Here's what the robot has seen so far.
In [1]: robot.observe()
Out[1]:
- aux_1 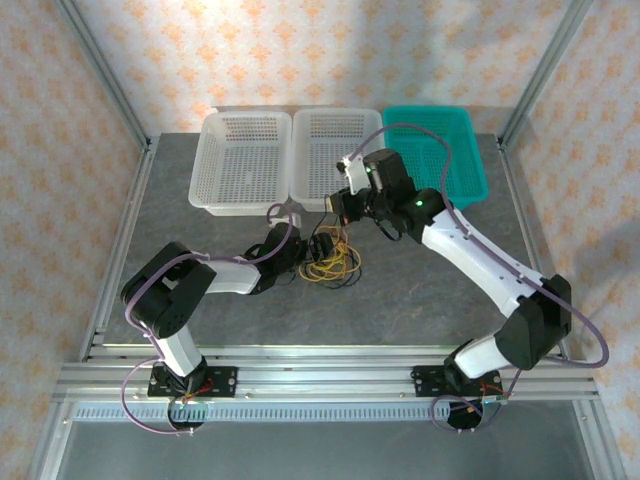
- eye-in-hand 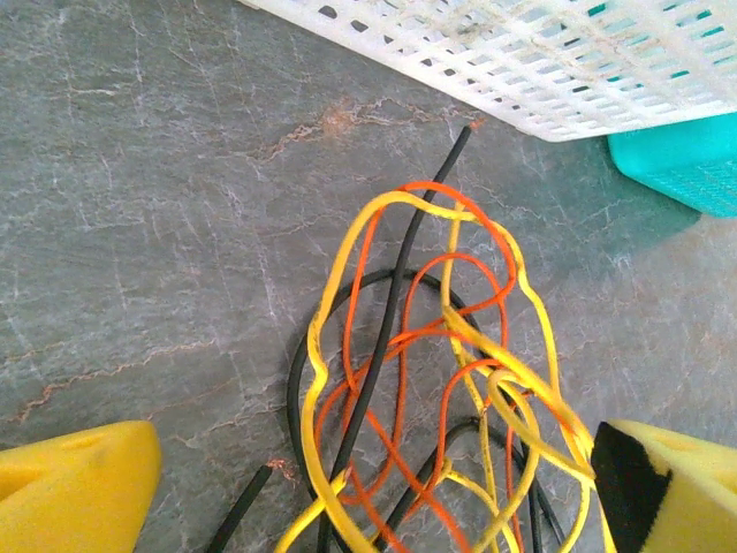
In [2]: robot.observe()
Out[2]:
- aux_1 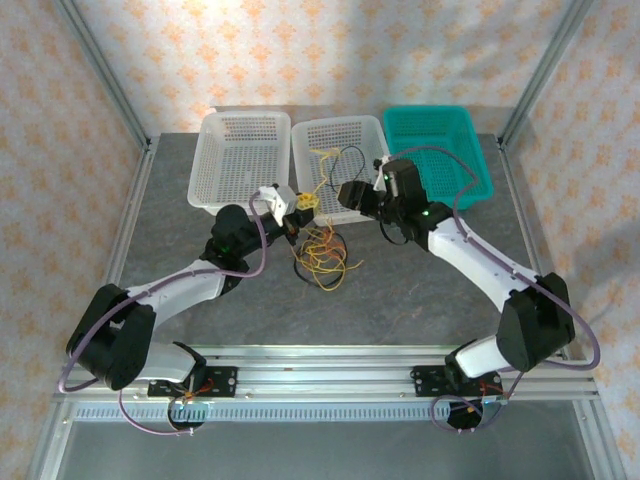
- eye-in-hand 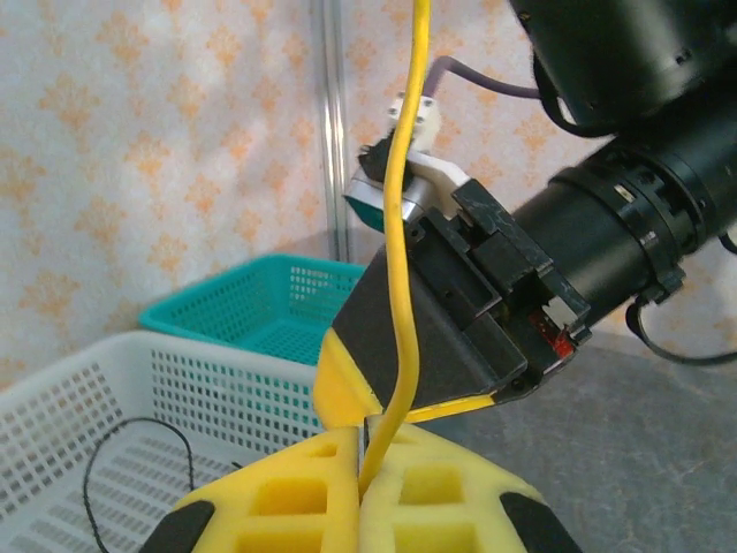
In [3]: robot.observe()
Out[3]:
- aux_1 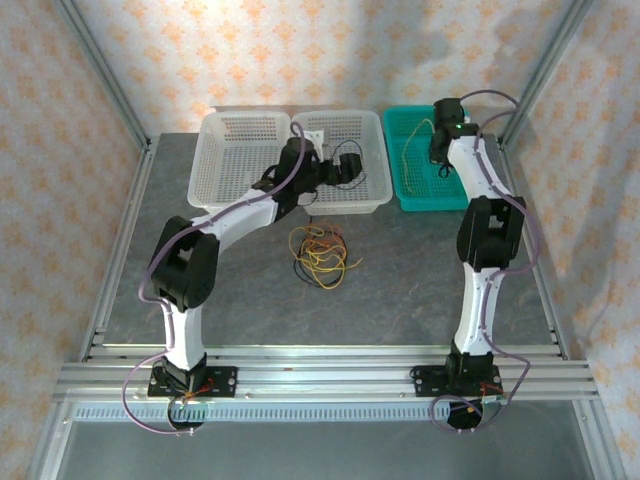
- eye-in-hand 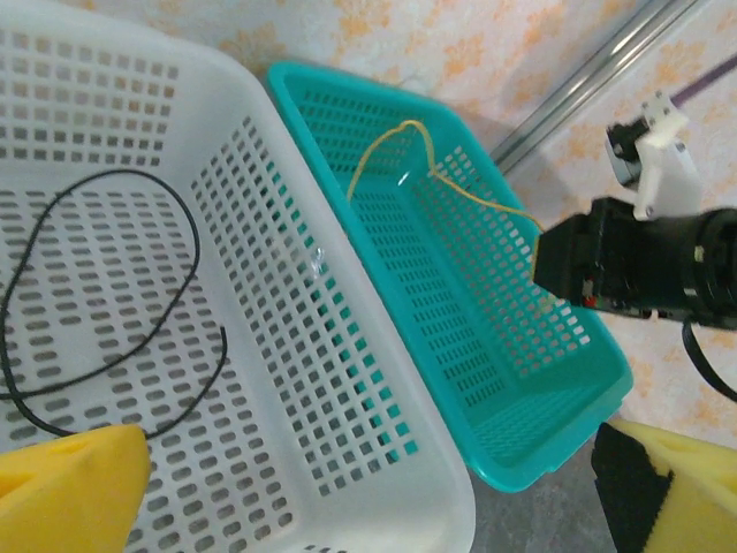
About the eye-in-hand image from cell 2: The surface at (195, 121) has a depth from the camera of 0.584 m.
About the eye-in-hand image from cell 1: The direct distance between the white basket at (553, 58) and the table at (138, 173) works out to 0.130 m.
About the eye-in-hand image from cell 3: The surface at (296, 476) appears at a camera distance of 0.281 m.
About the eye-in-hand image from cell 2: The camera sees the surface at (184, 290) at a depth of 0.600 m.
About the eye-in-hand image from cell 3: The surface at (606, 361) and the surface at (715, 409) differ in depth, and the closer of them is the surface at (606, 361).
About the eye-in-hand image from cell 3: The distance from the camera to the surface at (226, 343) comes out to 0.301 m.
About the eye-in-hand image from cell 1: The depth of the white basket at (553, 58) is 0.146 m.
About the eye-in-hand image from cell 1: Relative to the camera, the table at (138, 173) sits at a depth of 0.113 m.
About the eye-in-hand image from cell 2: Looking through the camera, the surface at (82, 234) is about 0.489 m away.
